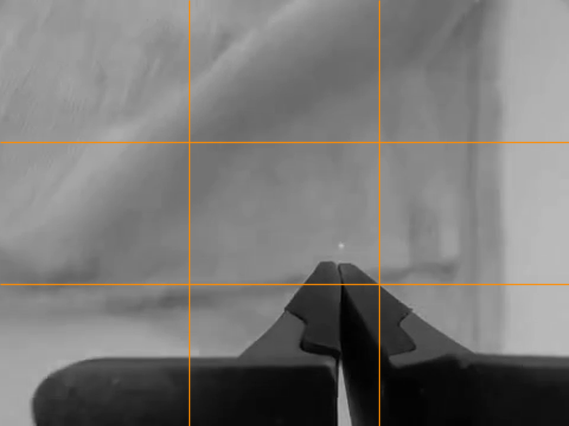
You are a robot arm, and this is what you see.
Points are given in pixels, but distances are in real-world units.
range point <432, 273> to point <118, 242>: 0.144 metres.
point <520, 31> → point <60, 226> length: 0.261 metres.
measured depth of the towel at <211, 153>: 0.186 metres.
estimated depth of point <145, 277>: 0.172 metres.
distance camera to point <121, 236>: 0.175 metres.
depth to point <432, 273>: 0.176 metres.
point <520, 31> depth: 0.212 metres.
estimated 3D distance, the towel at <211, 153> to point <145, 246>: 0.054 metres.
